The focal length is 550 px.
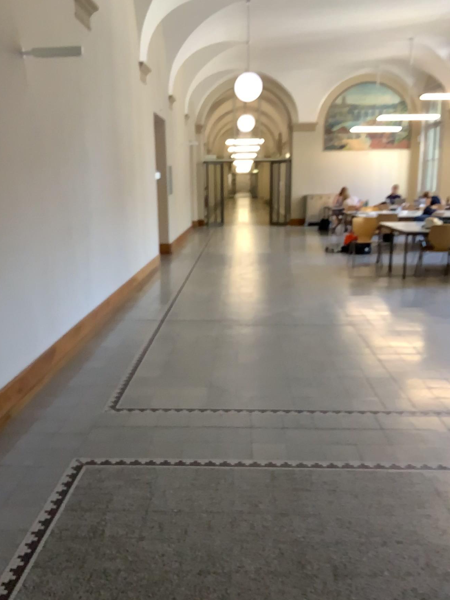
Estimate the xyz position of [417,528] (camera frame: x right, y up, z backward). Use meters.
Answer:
(0.84, -1.00, -2.43)

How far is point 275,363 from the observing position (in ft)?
15.1

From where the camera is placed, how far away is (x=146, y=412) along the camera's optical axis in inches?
144

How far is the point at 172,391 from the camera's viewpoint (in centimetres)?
401

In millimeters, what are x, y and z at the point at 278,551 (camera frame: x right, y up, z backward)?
(219, -1037, -2281)

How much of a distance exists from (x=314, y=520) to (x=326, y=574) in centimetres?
34

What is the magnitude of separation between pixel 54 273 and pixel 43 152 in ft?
3.13

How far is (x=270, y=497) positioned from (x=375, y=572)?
0.63 m

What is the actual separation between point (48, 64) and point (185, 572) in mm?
3938

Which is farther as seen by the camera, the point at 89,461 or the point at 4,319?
the point at 4,319

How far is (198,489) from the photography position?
2730mm

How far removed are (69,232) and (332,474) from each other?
3191mm

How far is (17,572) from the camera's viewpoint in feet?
7.10

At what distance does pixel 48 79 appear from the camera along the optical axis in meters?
4.44

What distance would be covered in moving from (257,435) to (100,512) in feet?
3.65

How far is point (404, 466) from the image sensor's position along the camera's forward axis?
296cm

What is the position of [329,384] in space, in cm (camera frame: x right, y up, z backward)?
(78, -63, -414)

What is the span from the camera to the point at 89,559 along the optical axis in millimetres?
2238

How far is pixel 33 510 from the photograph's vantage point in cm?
257
